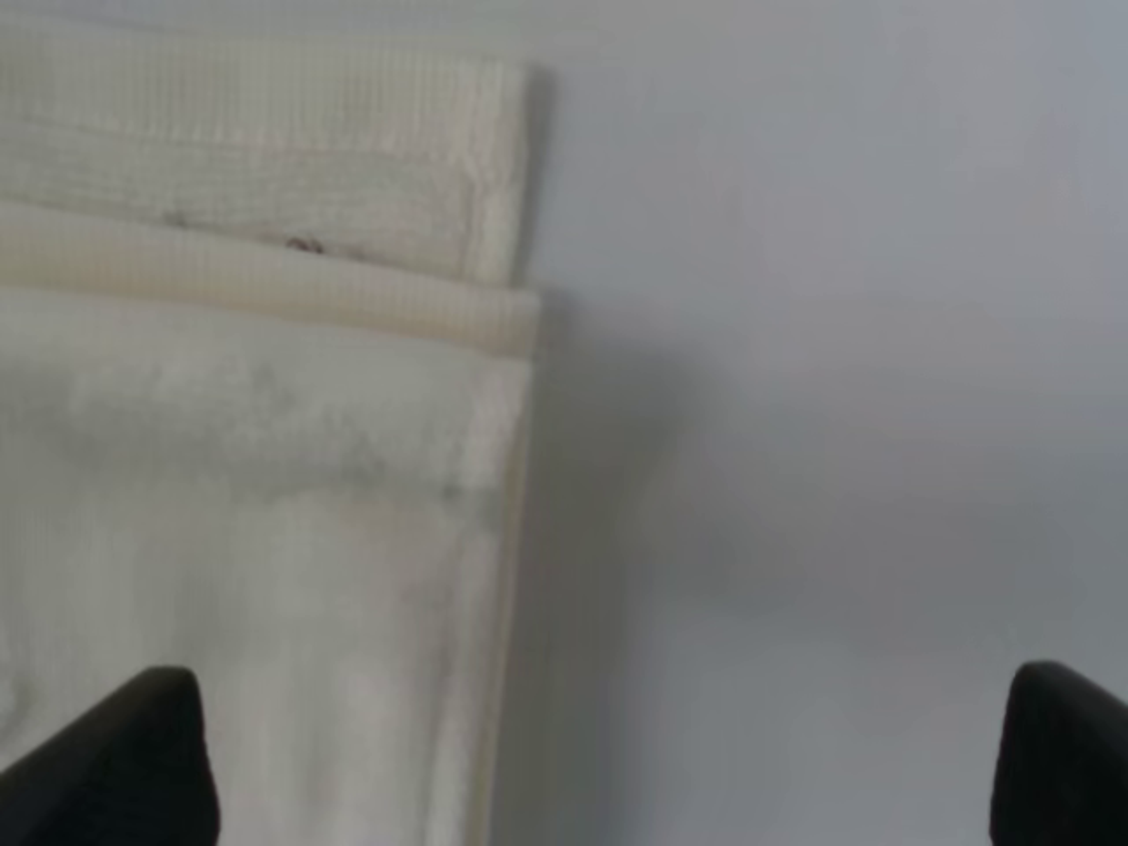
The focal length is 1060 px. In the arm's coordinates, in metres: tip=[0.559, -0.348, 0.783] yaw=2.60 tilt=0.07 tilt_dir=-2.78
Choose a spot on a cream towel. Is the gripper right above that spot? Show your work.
Cream towel: at (355, 150)
Going straight down, the gripper lands at: (574, 522)
Gap right in the image ≈ -0.030 m
Gap up in the image ≈ 0.056 m
Image right, in the arm's axes = (cos(yaw), sin(yaw)) = (cos(2.60), sin(2.60)) = (-0.857, 0.516)
Image up, in the arm's axes = (-sin(yaw), cos(yaw)) = (-0.516, -0.857)
Move = gap right × image right + gap up × image up = -0.030 × (-0.857, 0.516) + 0.056 × (-0.516, -0.857) = (-0.003, -0.063) m
Target = tip + move = (0.559, -0.348) + (-0.003, -0.063) = (0.556, -0.411) m
Distance to move = √((-0.003)² + (-0.063)²) = 0.063 m
Lined up (within 0.02 m)? 0.063 ≥ 0.02, so no
